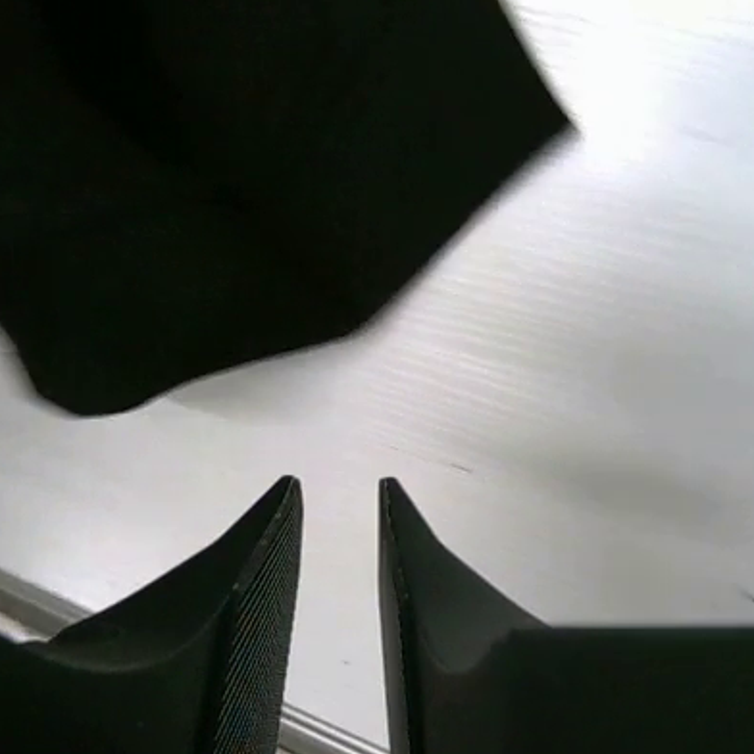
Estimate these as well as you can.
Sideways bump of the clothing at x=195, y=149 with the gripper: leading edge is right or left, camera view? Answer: left
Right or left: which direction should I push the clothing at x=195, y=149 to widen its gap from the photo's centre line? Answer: left
